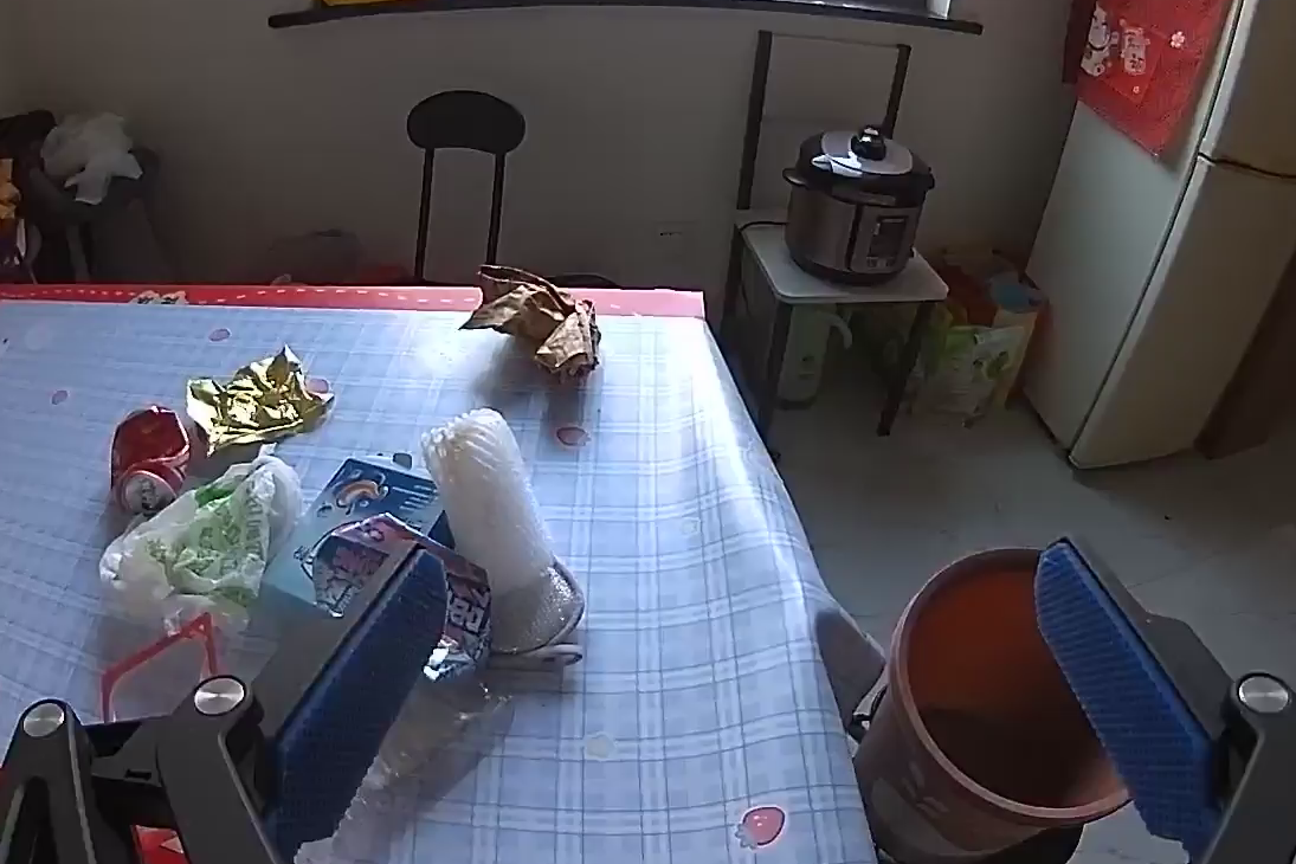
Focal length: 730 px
Q: Which direction, right or left, would a robot push the fridge @ (1162, 259) to get it to the pressure cooker? Return JSON.
A: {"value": "left"}
Q: Does the pressure cooker have a width smaller than 40 cm? Return JSON.
A: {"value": true}
